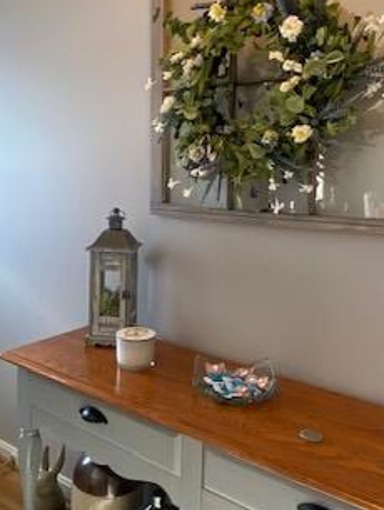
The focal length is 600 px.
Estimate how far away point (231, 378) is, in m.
1.541
